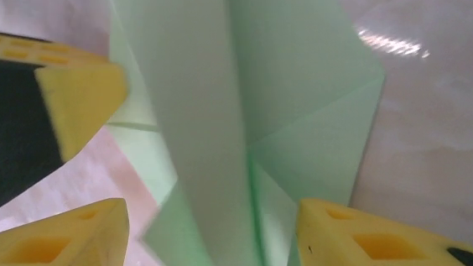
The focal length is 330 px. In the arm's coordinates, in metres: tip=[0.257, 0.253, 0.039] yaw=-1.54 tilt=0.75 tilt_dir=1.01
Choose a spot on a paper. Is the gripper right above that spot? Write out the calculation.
Paper: pixel (262, 80)
Going straight down, the gripper lands at: (263, 185)
Offset right in the image ~ 0.000 m
Offset up in the image ~ 0.037 m
Image right, in the arm's axes = (cos(yaw), sin(yaw)) = (cos(-1.54), sin(-1.54)) = (0.031, -1.000)
Image up, in the arm's axes = (-sin(yaw), cos(yaw)) = (1.000, 0.031)
Move = offset right * image right + offset up * image up = 0.000 * (0.031, -1.000) + 0.037 * (1.000, 0.031) = (0.037, 0.001) m
New position = tip + move = (0.257, 0.253) + (0.037, 0.001) = (0.294, 0.254) m
Length of the move = sqrt(0.037**2 + 0.001**2) = 0.037 m
Lined up (within 0.02 m)? 0.037 >= 0.02, so no
